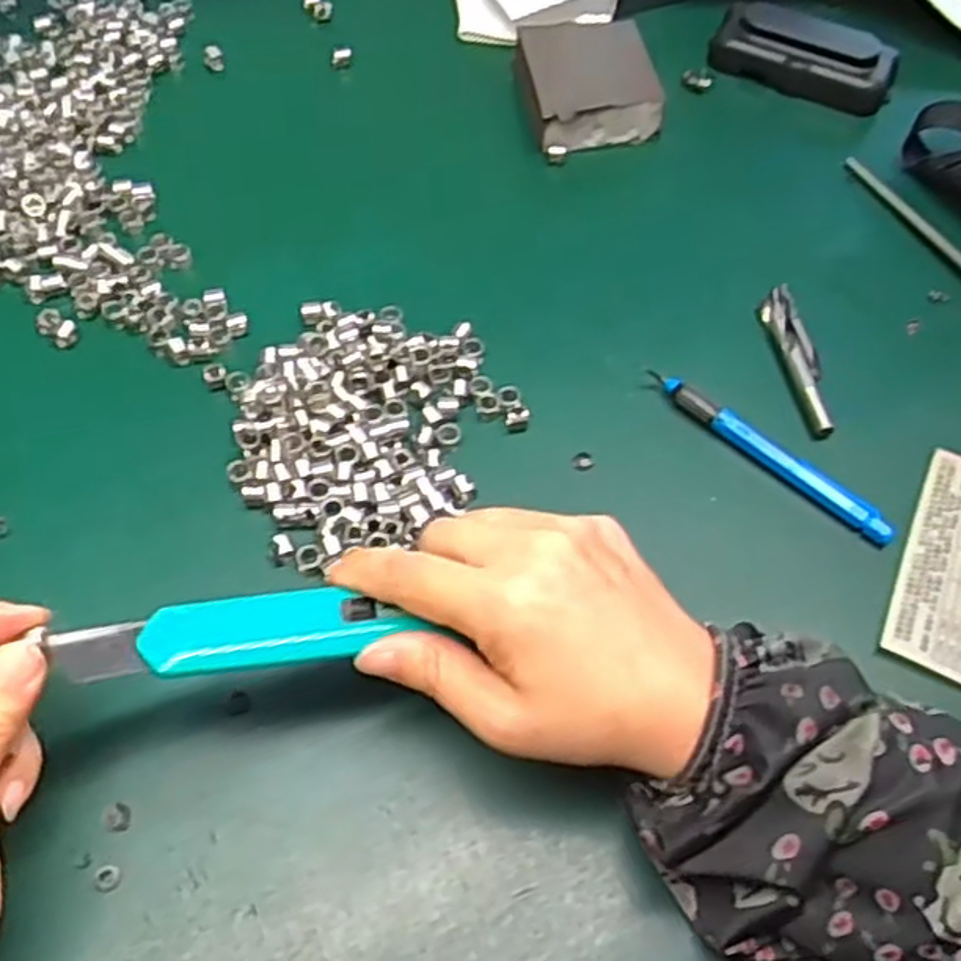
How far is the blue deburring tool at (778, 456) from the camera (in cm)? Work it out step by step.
Opposite edges: (648, 372), (894, 538)
Actual size across the view ≈ 12.9 cm
Apparent size = sqrt((894 - 648)^2 + (538 - 372)^2) = 297 px
Focal length ≈ 940 px
Distance from the camera = focal length * actual size / apparent size = 940 * 12.9 / 297 = 40.8 cm
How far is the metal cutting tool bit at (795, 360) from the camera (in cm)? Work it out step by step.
Opposite edges: (769, 292), (831, 434)
Actual size across the view ≈ 7.3 cm
Apparent size = sqrt((831 - 769)^2 + (434 - 292)^2) = 155 px
Distance from the camera = focal length * actual size / apparent size = 940 * 7.3 / 155 = 44.3 cm
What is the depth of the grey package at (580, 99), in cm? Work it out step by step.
Opposite edges: (520, 90), (664, 90)
Actual size across the view ≈ 8.0 cm
Apparent size = 664 - 520 = 144 px
Distance from the camera = focal length * actual size / apparent size = 940 * 8.0 / 144 = 52.2 cm
